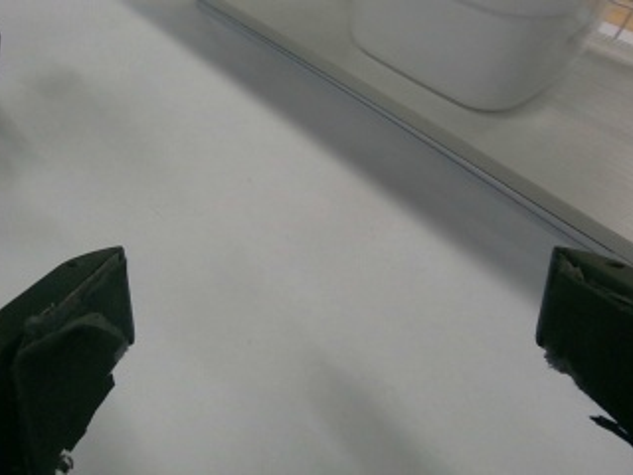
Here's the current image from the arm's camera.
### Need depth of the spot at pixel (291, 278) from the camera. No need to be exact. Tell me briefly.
The depth of the spot at pixel (291, 278) is 19 centimetres.

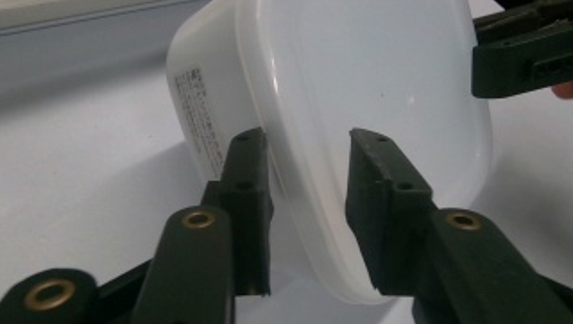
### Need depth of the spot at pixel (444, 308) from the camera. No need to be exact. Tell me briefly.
The depth of the spot at pixel (444, 308) is 7 centimetres.

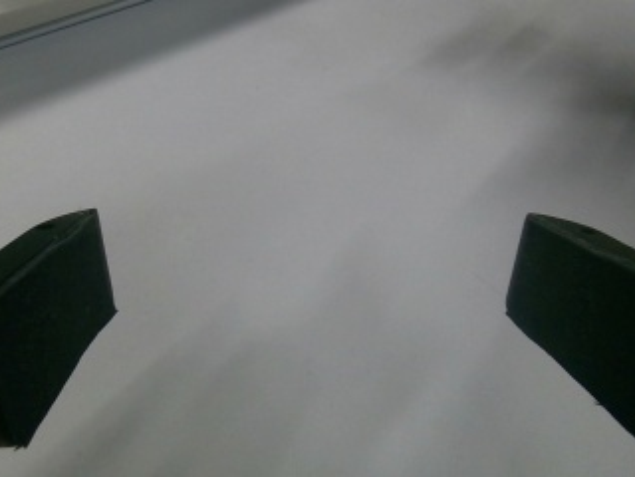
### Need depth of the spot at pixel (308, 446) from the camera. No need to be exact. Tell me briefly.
The depth of the spot at pixel (308, 446) is 12 centimetres.

